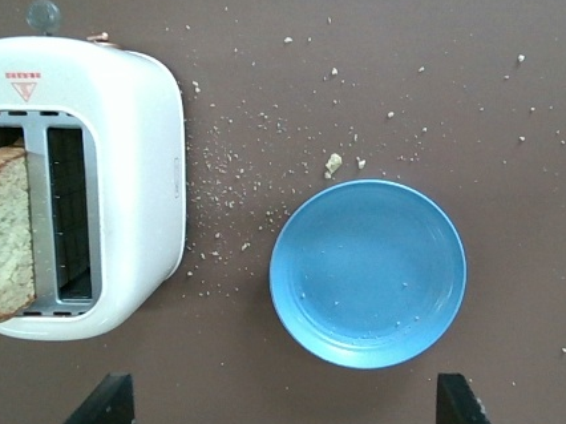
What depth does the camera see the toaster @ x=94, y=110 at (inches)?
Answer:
13.9
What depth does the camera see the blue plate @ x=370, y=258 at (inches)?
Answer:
21.1
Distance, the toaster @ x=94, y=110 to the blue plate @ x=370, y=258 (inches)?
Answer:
11.9
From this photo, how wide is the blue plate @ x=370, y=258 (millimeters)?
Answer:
197
